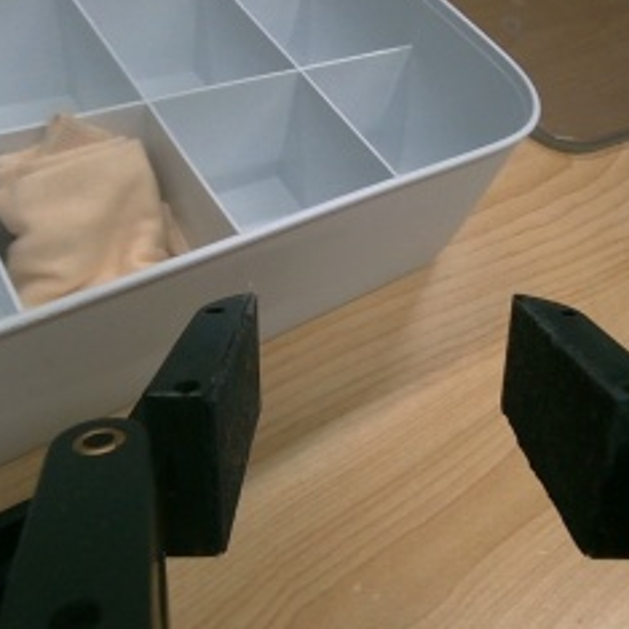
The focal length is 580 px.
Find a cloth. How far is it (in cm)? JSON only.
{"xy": [76, 207], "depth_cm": 17.1}
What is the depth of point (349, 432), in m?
0.204
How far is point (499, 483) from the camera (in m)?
0.207
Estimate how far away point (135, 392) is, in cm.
18.2
